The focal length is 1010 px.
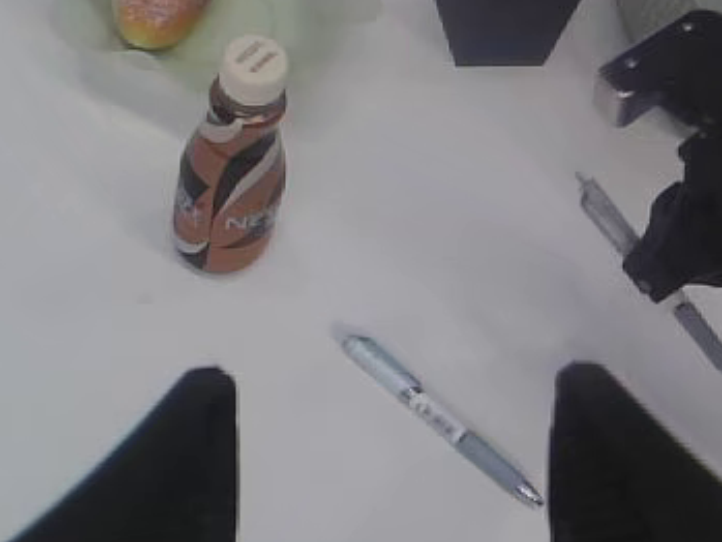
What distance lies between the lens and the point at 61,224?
1.933ft

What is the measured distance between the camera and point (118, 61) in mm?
629

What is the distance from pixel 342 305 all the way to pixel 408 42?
0.220 m

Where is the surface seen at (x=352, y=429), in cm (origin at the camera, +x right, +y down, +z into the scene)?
(-0.4, 8.6, 56.8)

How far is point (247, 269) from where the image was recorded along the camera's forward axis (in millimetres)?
600

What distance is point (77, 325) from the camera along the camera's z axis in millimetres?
563

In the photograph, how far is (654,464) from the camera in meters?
0.095

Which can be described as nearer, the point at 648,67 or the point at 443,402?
the point at 648,67

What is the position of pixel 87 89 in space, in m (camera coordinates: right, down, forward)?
(-0.172, -0.114, 0.637)

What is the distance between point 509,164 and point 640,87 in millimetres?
199

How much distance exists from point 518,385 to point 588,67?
0.269m

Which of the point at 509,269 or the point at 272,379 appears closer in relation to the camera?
the point at 272,379

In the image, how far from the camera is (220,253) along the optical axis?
1.862ft

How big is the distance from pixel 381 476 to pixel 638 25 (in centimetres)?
39.6

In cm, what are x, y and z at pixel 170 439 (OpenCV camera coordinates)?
(-1.8, 1.6, 10.0)

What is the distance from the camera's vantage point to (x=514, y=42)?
2.302ft

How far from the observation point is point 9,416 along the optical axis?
53.2 cm

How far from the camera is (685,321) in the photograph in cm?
64.1

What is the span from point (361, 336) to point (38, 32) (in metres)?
0.289

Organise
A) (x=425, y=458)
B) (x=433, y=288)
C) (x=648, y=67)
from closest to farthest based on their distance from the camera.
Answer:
(x=648, y=67)
(x=425, y=458)
(x=433, y=288)

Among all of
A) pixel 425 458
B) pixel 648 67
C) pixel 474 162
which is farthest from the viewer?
pixel 474 162

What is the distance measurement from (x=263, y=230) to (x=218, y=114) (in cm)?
9.6

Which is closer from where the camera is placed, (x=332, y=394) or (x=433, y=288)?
(x=332, y=394)
